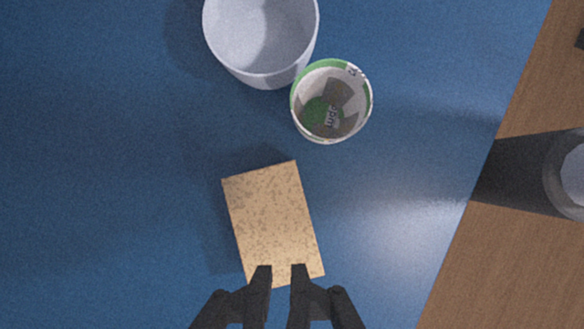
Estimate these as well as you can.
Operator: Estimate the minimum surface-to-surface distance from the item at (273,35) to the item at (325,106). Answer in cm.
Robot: 1.6 centimetres.
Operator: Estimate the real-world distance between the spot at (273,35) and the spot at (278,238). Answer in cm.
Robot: 19.7 centimetres.
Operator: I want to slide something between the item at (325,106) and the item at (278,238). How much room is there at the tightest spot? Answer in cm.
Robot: 2.0 centimetres.
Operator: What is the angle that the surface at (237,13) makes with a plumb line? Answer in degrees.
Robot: 11 deg.
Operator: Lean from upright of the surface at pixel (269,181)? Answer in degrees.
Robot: 90 deg.
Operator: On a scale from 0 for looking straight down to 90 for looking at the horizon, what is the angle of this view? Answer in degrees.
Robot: 1 deg.
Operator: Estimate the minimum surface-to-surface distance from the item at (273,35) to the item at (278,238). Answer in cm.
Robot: 7.0 centimetres.
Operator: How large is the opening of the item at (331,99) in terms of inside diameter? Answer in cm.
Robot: 5.4 centimetres.
